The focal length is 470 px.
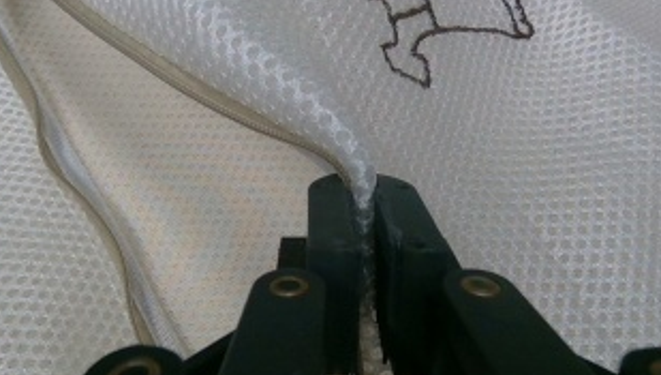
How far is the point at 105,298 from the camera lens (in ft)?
0.48

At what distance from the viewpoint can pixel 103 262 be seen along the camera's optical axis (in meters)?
0.15

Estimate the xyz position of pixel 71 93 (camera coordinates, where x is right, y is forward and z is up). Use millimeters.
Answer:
(-99, 174, 36)

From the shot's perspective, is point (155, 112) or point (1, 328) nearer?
point (1, 328)

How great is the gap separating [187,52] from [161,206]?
2.29 inches

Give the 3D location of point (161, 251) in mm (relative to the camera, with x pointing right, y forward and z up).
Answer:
(-59, 162, -22)

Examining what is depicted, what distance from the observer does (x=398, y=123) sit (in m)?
0.17

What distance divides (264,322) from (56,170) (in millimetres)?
135

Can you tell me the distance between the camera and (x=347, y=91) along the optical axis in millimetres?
167

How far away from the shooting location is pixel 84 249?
153 millimetres

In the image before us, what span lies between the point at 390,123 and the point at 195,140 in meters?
0.07

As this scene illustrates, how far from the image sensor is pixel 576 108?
0.597ft

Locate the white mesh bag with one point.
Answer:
(591, 174)

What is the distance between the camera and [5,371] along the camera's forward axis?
0.12 m

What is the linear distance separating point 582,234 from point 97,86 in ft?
0.60

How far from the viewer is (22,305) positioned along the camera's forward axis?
135 millimetres

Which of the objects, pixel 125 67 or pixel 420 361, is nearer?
pixel 420 361

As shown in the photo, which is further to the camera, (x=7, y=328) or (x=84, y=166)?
(x=84, y=166)
